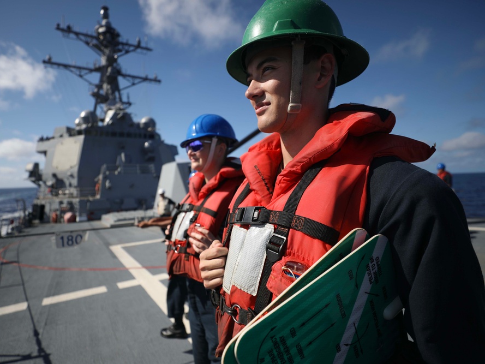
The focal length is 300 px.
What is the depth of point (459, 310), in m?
0.482
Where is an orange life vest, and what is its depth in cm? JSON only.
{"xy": [312, 207], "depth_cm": 58.1}
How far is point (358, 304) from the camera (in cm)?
53.0
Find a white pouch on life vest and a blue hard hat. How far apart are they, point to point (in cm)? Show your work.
White pouch on life vest: at (246, 257), depth ≈ 67.6 cm
Blue hard hat: at (209, 129), depth ≈ 146.6 cm
Offset across the image ≈ 43.1 cm
Depth offset = 146.6 - 67.6 = 79.0 cm
Distance = √(offset across the image² + depth offset²) = √(43.1² + 79.0²) = 90.0 cm
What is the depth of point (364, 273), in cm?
52.6
